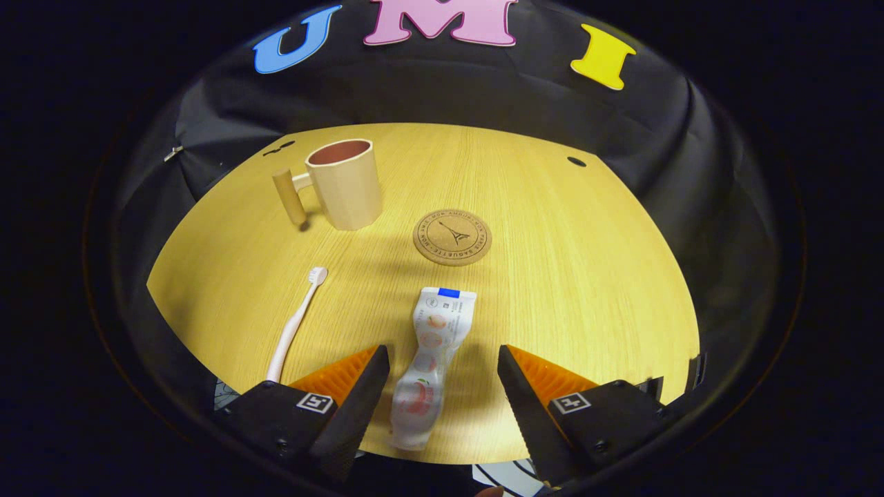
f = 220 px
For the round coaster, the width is 8.9 centimeters.
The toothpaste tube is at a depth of 17.3 centimeters.
